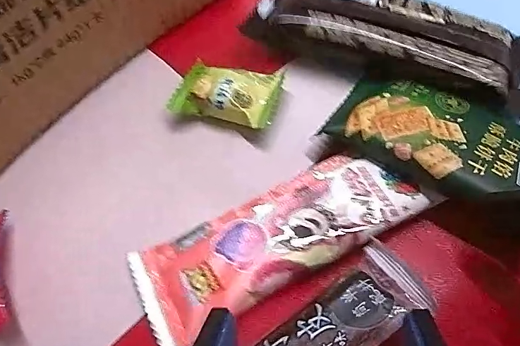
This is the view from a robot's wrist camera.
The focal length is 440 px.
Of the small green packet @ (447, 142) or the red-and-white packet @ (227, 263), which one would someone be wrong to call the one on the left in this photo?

The small green packet

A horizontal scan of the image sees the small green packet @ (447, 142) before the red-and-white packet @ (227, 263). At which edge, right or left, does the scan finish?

Left

